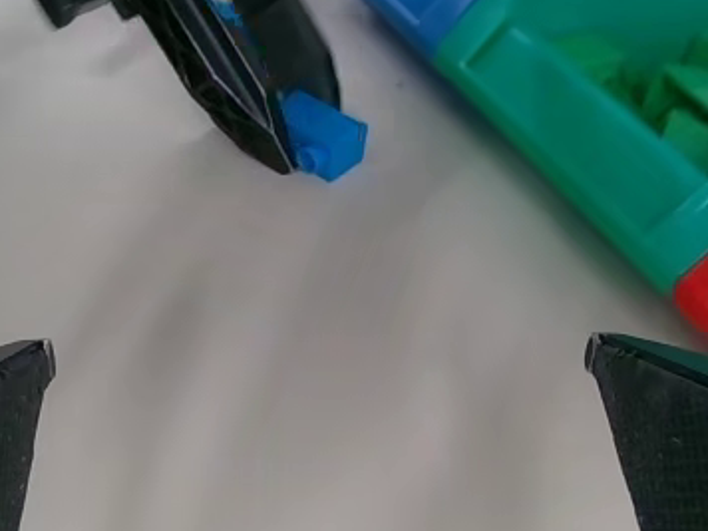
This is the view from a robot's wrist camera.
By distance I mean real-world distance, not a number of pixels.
The point at [667, 408] and the point at [450, 281] are 15.5 cm apart.
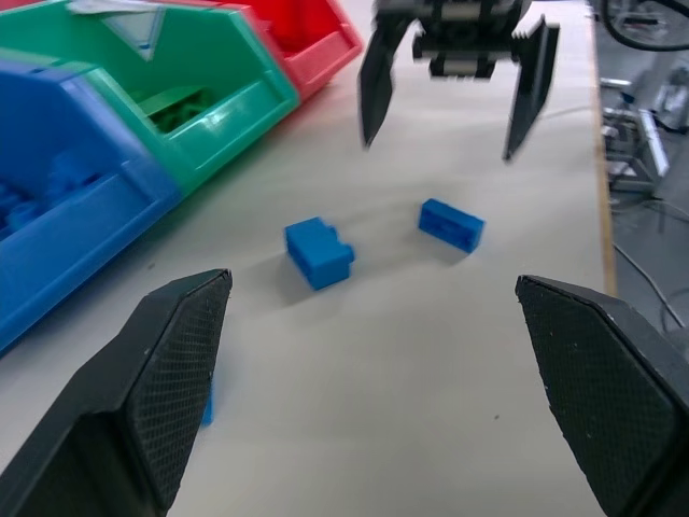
The point at [320, 332] and the point at [501, 248] are 10.5 cm apart.
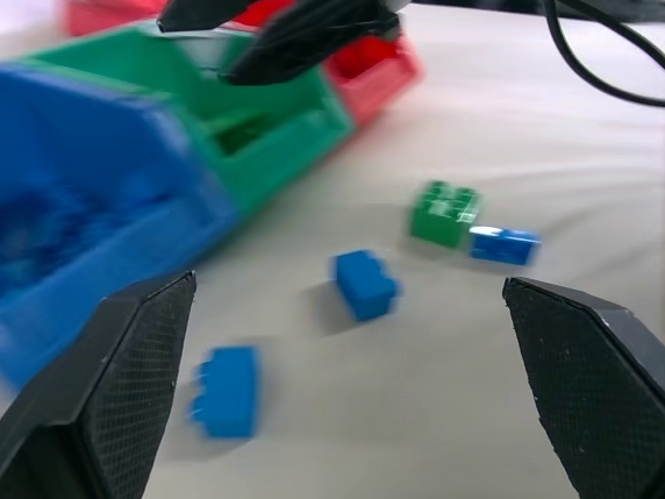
The point at [97, 318] and the point at [600, 361] are 7.8 cm apart.
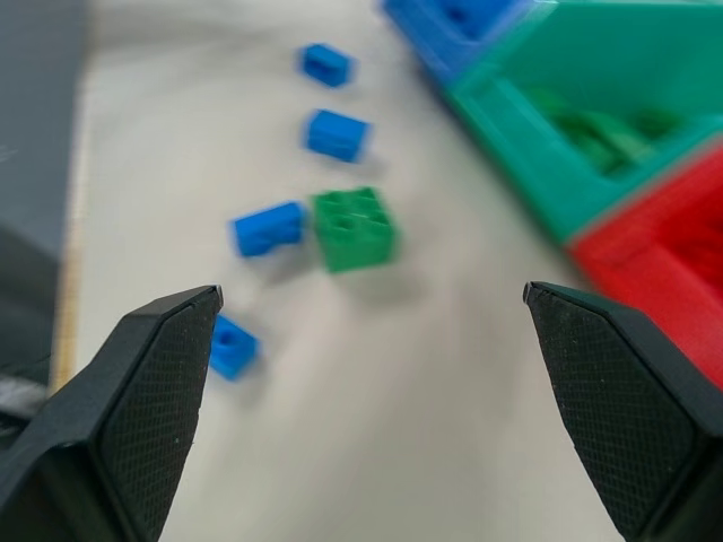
The point at [386, 160] and the point at [237, 255] are 10.4 cm apart.
